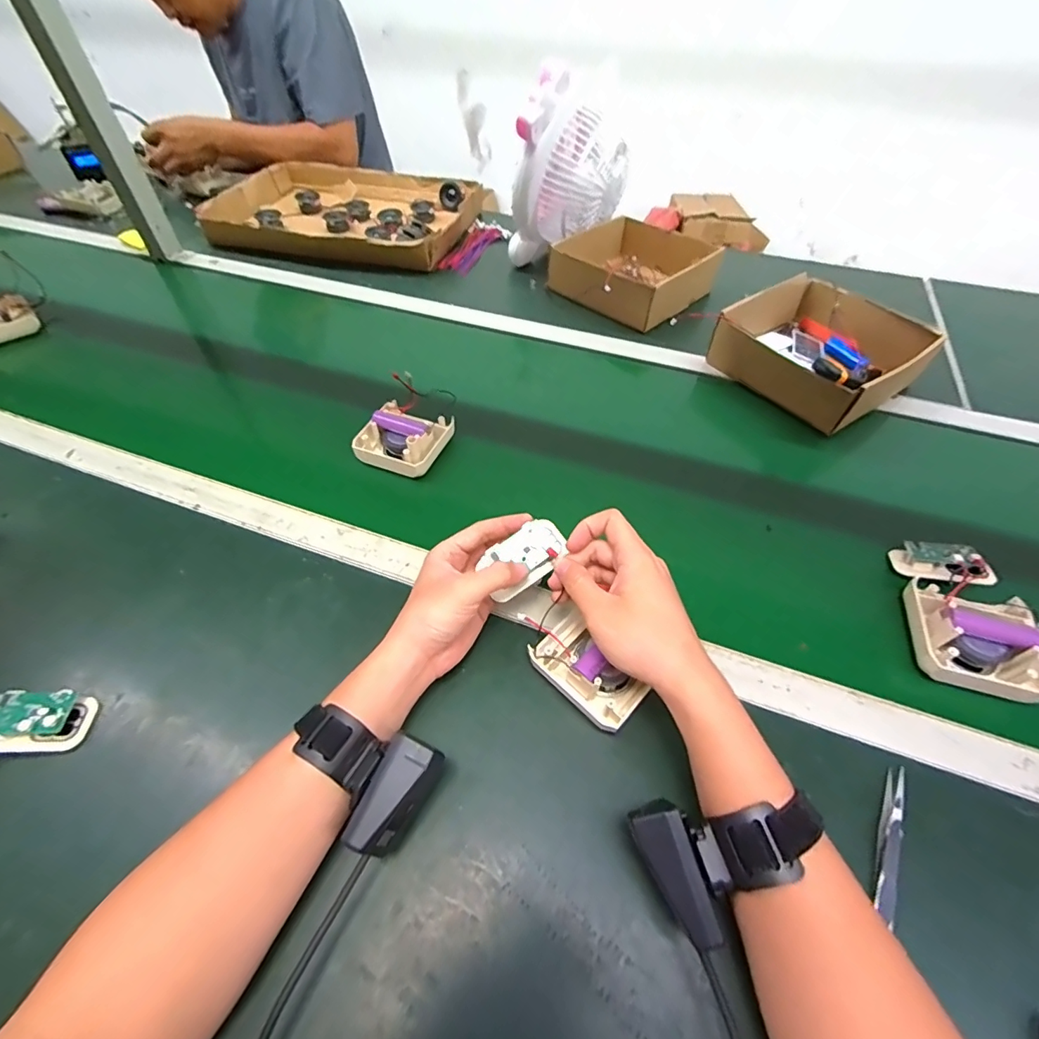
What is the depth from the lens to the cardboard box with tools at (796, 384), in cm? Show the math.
Edges: (739, 300), (898, 395)
True size across the view ≈ 24.7 cm
Size in the image = √((898 - 739)² + (395 - 300)²) = 185 px
Focal length ≈ 490 px
Distance from the camera = focal length × true size / size in the image = 490 × 24.7 / 185 = 65.4 cm
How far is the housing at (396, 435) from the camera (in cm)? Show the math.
Edges: (360, 430), (442, 451)
True size across the view ≈ 9.7 cm
Size in the image = √((442 - 360)² + (451 - 430)²) = 85 px
Distance from the camera = focal length × true size / size in the image = 490 × 9.7 / 85 = 55.9 cm
